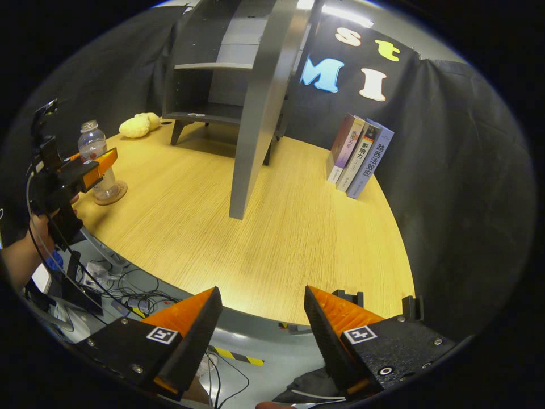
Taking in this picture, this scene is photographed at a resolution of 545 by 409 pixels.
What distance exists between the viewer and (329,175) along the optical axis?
520 millimetres

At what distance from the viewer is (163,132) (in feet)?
1.85

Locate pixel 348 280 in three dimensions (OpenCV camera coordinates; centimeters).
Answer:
(13.5, 15.0, 27.4)

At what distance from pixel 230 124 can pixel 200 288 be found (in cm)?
41.7

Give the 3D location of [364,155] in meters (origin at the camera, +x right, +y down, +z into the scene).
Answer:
(0.240, -0.146, 0.419)

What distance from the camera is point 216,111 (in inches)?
19.18

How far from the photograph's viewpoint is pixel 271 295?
0.23 metres

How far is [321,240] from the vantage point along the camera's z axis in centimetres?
33.8

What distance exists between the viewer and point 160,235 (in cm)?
26.0

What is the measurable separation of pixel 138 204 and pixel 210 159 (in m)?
0.25

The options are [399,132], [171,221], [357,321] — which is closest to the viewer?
[357,321]

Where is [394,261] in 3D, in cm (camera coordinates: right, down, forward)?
(28.1, 14.4, 33.0)

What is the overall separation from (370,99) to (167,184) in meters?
1.13

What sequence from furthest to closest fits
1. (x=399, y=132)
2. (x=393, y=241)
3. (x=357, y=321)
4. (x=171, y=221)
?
(x=399, y=132), (x=393, y=241), (x=171, y=221), (x=357, y=321)

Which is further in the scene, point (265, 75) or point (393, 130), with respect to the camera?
point (393, 130)

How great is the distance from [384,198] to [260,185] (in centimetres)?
42.9

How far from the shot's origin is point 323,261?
0.979 ft

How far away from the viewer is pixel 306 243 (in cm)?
32.2

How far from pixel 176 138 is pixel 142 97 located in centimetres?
65.1

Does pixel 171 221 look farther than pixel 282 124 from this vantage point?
No

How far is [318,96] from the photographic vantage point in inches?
32.70

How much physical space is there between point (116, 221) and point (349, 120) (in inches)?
25.19

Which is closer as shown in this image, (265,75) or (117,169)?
(265,75)
